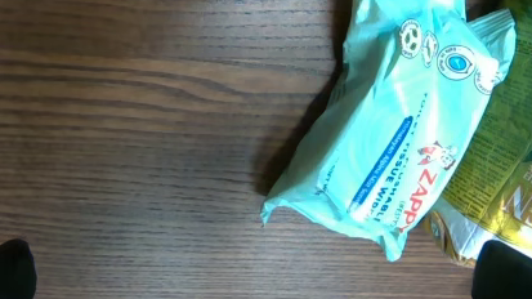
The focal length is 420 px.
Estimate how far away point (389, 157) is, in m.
0.173
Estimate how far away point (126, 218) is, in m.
0.205
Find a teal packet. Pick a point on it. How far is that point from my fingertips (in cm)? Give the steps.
Where the fingertips would meet: pixel (242, 264), depth ≈ 9.5 cm
Teal packet: pixel (383, 146), depth ≈ 17.1 cm
Ahead = object depth - fingertip depth = 17.1 - 9.5 = 7.6 cm
Right of the fingertips ≈ 5.7 cm
Down from the fingertips ≈ -2.1 cm
Straight-line distance = sqrt(ahead^2 + right^2 + down^2) = sqrt(7.6^2 + 5.7^2 + (-2.1)^2) = 9.7 cm
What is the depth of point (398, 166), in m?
0.175
